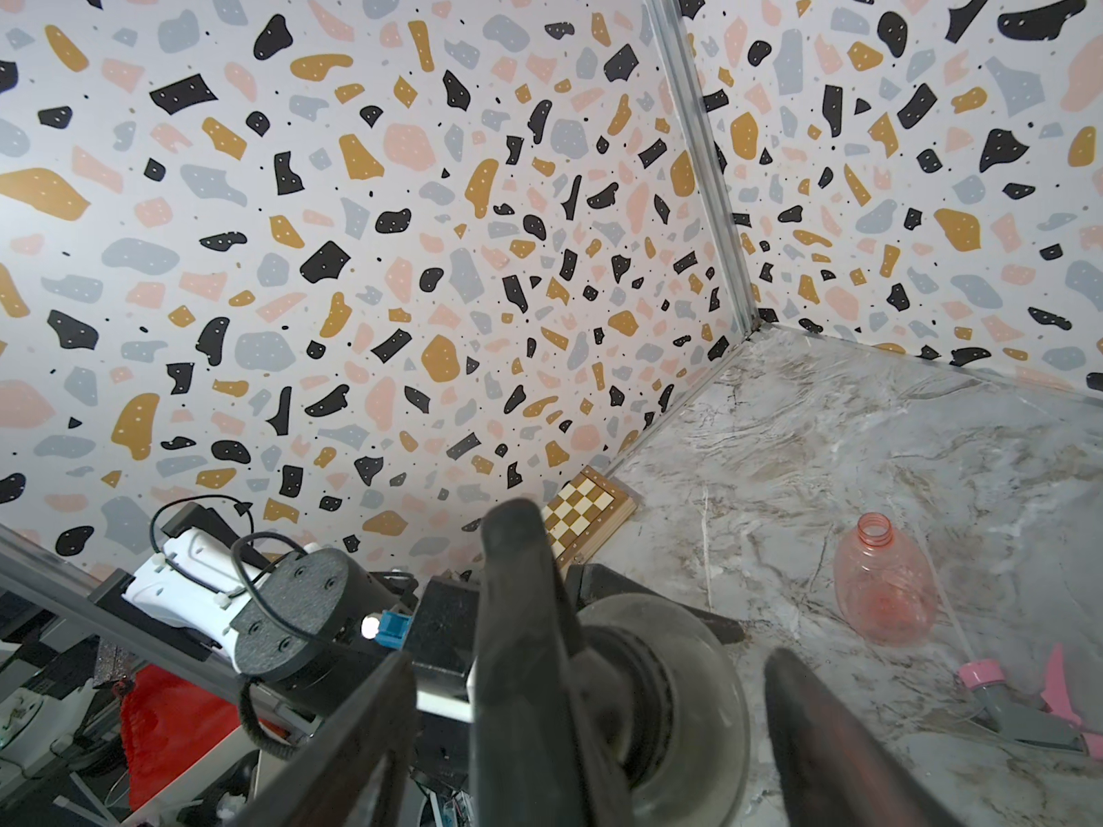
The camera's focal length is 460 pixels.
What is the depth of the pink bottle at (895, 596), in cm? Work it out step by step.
Real size ≈ 11.3 cm
Edge pixels: (839, 546), (930, 627)
Size in pixels = √((930 - 839)² + (627 - 546)²) = 122 px
Distance = focal length × real size / size in pixels = 460 × 11.3 / 122 = 42.6 cm
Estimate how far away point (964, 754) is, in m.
0.38
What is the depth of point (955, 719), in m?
0.40
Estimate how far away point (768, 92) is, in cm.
64.8
